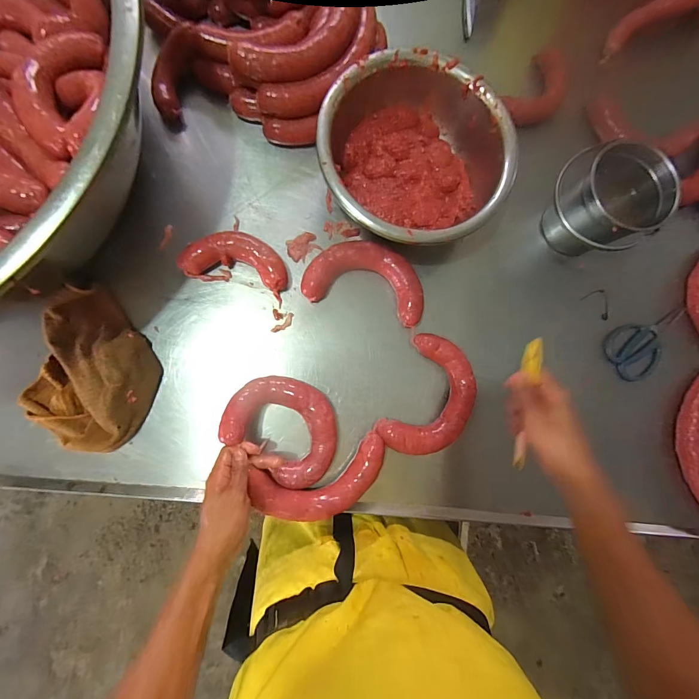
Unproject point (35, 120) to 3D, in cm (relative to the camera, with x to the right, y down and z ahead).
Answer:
(-36.5, -26.6, 39.7)

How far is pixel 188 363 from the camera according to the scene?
54.1cm

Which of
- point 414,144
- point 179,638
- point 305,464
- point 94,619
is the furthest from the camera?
point 94,619

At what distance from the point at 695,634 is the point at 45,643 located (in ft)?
5.548

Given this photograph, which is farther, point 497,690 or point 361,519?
point 361,519

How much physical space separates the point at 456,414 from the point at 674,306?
1.517ft

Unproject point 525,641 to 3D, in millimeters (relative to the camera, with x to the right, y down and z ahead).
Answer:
(667, 1107, 1293)

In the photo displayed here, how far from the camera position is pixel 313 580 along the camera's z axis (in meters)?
0.421

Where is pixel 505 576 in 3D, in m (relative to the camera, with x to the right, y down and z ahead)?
(0.620, 0.897, 1.353)

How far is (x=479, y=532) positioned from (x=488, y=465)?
2.857 feet

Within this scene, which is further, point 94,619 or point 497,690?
point 94,619

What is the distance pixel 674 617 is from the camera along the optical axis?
0.301m

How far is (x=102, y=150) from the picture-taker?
336 mm

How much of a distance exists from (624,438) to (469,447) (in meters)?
0.274

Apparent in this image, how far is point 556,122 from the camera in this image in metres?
0.605

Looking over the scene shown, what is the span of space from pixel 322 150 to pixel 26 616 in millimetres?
1681

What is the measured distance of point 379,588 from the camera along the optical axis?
13.93 inches

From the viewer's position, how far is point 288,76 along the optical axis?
0.498m

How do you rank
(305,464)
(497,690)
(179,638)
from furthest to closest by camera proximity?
(305,464)
(179,638)
(497,690)

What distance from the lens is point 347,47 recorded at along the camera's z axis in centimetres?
52.6

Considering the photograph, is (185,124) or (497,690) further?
(185,124)

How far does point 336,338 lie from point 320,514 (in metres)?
0.265

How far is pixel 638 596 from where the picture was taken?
1.047 ft
